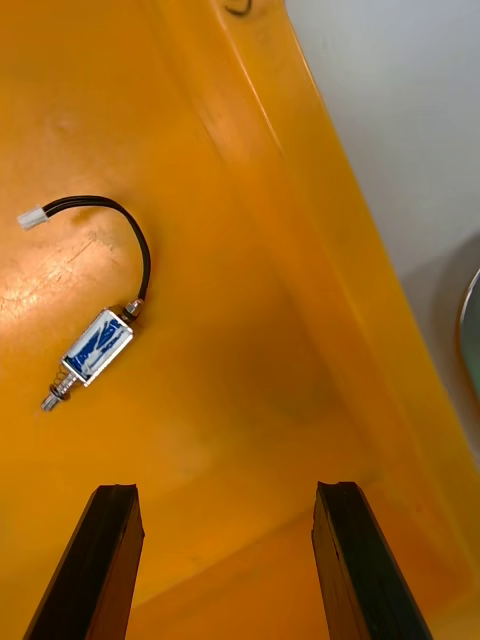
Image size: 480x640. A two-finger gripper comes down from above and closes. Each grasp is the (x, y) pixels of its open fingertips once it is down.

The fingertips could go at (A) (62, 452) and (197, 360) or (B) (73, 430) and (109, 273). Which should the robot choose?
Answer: B

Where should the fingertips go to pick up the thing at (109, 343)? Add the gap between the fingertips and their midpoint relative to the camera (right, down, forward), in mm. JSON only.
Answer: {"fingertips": [[48, 329], [120, 383]], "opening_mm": 38, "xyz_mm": [-62, 20, 166]}

